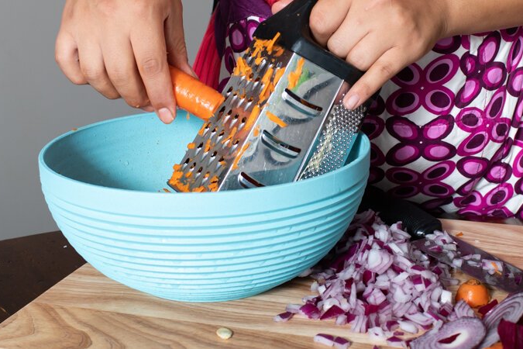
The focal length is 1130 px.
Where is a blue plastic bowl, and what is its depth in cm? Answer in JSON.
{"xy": [187, 222], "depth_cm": 74.4}
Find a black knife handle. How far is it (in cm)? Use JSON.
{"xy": [400, 212], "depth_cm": 94.3}
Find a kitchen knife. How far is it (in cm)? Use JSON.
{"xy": [466, 251], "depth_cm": 90.4}
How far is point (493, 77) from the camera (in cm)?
102.9
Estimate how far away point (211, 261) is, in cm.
77.0
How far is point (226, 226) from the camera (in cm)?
74.9
